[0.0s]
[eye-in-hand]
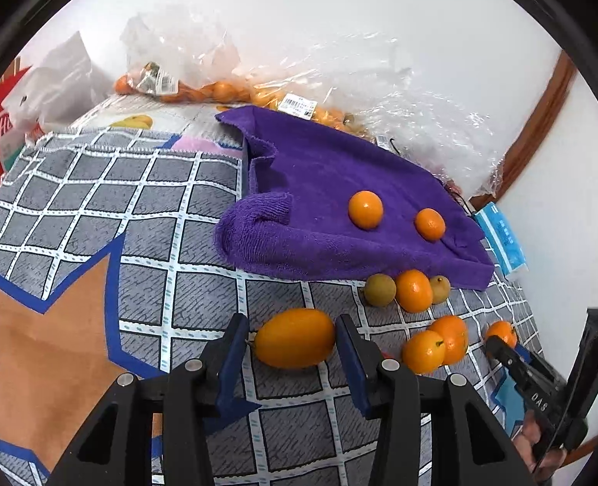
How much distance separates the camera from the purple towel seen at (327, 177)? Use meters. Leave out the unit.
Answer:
0.256
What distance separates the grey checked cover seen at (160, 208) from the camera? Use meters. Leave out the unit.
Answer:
0.147
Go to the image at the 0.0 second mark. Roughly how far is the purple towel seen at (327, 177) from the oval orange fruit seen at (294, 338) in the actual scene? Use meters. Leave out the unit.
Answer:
0.195
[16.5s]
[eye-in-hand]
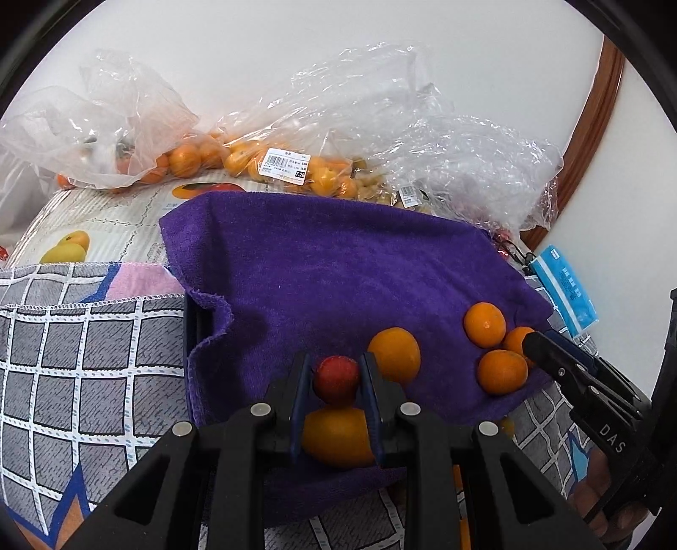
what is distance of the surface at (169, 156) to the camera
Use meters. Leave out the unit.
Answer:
0.223
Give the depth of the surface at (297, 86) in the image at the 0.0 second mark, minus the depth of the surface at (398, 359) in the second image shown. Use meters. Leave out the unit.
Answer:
0.201
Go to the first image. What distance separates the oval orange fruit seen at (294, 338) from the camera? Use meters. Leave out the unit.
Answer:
0.103
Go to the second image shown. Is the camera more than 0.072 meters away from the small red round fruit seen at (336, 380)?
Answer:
Yes
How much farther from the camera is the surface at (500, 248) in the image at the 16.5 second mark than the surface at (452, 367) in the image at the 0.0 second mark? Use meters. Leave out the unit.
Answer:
0.203
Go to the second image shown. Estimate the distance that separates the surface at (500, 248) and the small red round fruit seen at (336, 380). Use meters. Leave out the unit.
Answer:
0.387
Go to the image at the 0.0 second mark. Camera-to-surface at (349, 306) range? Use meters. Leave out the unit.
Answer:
0.157
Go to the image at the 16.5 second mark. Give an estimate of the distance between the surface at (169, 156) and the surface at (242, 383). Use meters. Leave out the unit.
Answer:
0.266
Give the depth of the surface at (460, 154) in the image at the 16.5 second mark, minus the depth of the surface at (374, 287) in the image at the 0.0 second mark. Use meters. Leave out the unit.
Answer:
0.115
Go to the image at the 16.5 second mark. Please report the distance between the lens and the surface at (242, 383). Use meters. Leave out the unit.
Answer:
0.126
